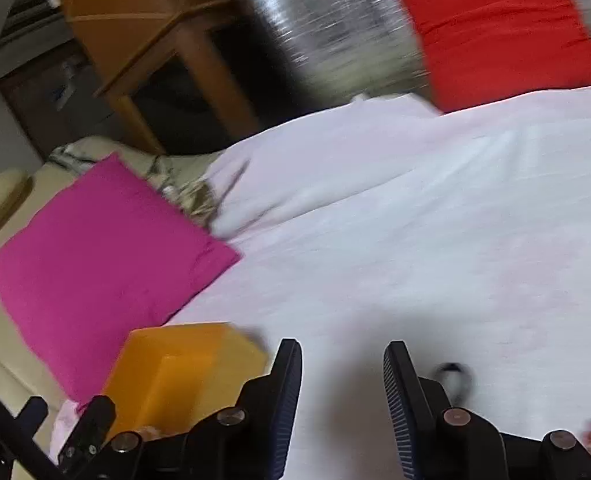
Prompt: Depth comparison between the spot at pixel x=511, y=370 and the spot at pixel x=331, y=142: which is farther?
A) the spot at pixel x=511, y=370
B) the spot at pixel x=331, y=142
Response: B) the spot at pixel x=331, y=142

Prompt: Compared with the spot at pixel x=452, y=72, is the spot at pixel x=175, y=284 closer to the camera?
A) Yes
B) No
Response: A) Yes

Prompt: Could you estimate how far the spot at pixel x=81, y=381 is from the camera?
A) 11.4 cm
B) 45.4 cm
C) 22.7 cm
Response: B) 45.4 cm

